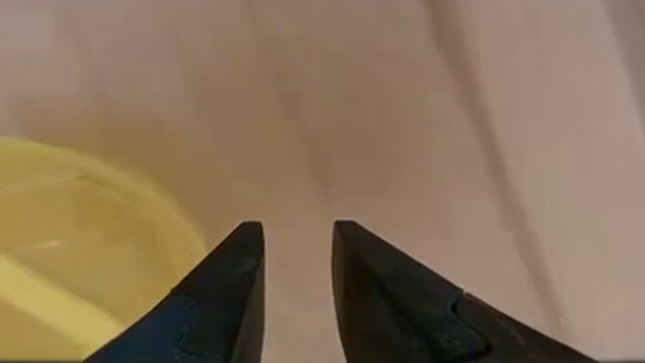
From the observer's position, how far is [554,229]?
17.9 centimetres

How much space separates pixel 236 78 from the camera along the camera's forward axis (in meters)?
0.15

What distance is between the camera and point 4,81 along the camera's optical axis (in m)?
0.14

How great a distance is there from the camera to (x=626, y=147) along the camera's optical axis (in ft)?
0.58

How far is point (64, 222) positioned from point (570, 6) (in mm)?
157

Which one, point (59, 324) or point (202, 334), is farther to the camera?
point (59, 324)

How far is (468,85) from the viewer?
0.17 m

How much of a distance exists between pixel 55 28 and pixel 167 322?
0.11m

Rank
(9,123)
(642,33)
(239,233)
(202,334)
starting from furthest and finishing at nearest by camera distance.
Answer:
(642,33) > (9,123) > (239,233) > (202,334)

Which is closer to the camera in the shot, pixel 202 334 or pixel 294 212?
pixel 202 334

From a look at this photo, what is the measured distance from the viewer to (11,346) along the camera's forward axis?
159mm

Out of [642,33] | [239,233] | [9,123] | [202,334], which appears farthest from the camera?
[642,33]

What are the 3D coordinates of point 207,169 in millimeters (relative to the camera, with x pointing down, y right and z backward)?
(-4, -34, -159)

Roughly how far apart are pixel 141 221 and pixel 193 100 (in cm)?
3.8

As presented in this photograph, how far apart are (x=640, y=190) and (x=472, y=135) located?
0.183 ft

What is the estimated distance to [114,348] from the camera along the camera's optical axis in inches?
2.37

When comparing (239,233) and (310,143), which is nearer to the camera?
(239,233)

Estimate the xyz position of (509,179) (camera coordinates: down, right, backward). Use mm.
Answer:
(-1, 55, -173)

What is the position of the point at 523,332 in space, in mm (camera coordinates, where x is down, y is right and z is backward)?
(17, 23, -68)

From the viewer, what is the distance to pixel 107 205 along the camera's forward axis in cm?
15.4

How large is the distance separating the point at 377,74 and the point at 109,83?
7.6 centimetres

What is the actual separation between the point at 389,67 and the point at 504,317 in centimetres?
10.1

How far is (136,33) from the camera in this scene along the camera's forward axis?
148 millimetres
